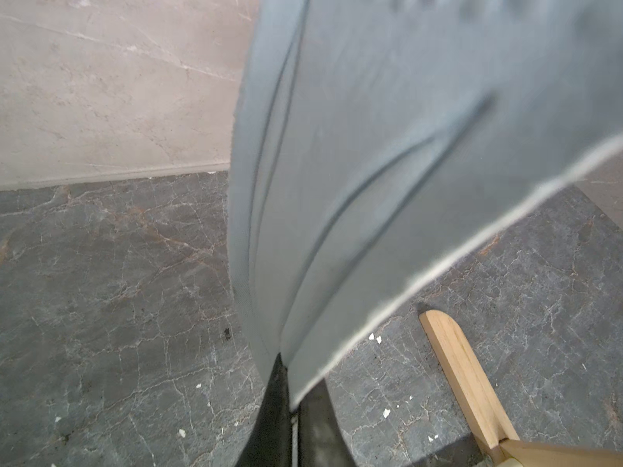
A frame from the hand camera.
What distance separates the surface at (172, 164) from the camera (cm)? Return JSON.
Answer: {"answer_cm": 28.8}
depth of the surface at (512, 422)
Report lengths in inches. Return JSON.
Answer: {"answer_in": 9.5}
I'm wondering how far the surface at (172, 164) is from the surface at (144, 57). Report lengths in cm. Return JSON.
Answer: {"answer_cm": 10.4}
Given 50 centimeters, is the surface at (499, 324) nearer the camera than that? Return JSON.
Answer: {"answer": true}
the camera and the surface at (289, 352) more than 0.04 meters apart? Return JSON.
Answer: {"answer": true}
